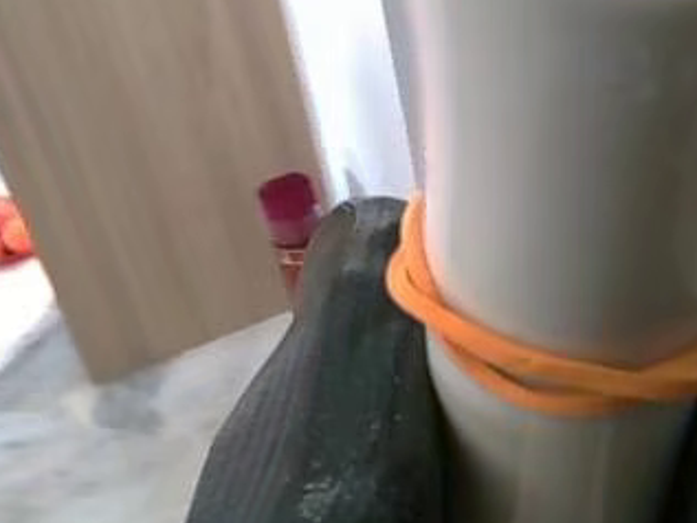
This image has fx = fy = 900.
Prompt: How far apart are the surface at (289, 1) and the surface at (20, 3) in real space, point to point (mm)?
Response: 341

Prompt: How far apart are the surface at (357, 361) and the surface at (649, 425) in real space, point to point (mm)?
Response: 21

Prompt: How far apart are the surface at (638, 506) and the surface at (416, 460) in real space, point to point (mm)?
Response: 19

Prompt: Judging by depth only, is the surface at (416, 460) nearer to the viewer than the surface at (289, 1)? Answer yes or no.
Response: Yes.

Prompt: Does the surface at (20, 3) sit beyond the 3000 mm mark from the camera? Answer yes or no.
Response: No.

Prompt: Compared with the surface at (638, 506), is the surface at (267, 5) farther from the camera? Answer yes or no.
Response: Yes.

